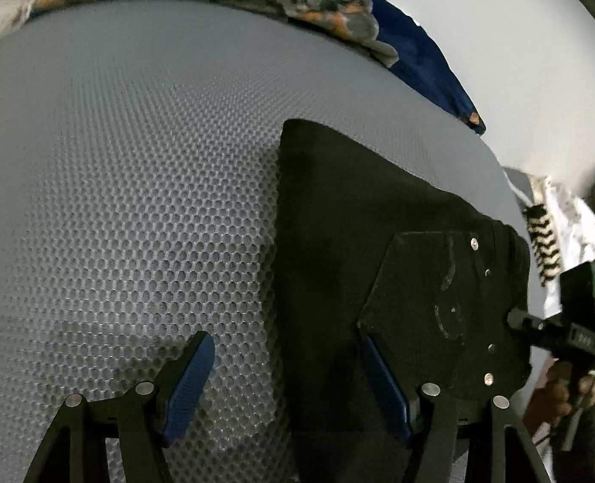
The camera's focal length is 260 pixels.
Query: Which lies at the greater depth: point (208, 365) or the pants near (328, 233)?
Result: The pants near (328, 233)
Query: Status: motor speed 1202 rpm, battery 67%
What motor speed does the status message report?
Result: 1202 rpm
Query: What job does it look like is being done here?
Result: Folding clothes
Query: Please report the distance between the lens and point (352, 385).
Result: 111 mm
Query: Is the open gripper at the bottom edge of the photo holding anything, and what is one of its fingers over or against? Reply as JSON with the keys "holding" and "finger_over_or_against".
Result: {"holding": null, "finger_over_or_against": "black denim garment"}
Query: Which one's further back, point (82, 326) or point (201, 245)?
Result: Point (201, 245)
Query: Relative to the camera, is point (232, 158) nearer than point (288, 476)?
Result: No
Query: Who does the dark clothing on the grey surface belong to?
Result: Can't tell from the photo
